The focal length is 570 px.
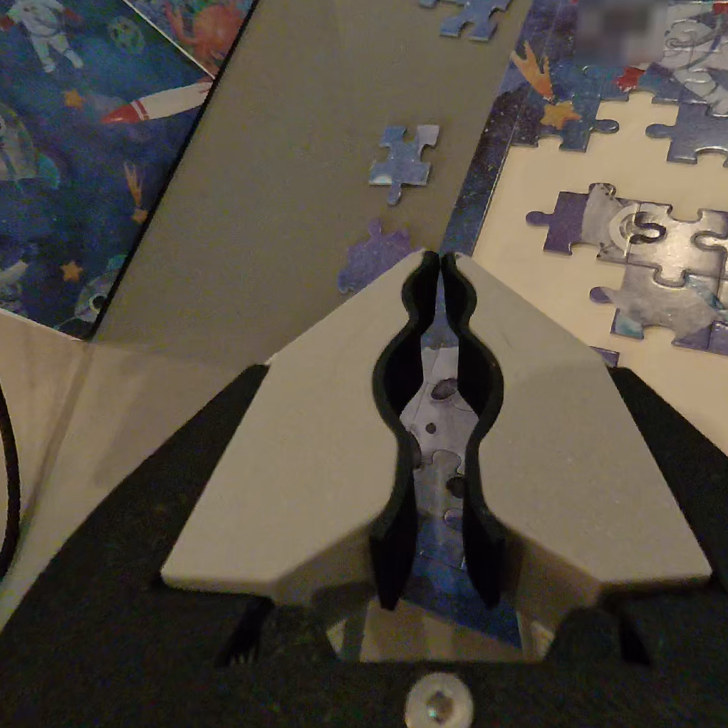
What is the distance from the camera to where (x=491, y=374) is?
0.10 m

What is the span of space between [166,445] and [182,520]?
0.02 meters

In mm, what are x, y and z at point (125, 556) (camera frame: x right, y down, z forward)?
(-26, 22, 74)

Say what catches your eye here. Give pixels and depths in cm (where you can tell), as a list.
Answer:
- space jigsaw board [550, 168]: 21.7 cm
- black cable [13, 452]

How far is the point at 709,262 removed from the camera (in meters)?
0.18

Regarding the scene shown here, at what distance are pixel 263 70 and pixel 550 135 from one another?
0.16 meters

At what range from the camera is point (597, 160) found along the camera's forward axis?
21.0cm

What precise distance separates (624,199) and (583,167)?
0.02 meters

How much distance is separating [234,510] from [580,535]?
0.04m

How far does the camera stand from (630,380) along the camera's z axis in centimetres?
8.9

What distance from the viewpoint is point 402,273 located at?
12.3cm

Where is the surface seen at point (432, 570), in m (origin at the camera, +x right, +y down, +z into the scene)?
(0.024, 0.065, 0.186)

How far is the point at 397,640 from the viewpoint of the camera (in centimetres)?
18.4

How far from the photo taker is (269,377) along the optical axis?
9.8 cm

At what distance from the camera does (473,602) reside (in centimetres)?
17.8
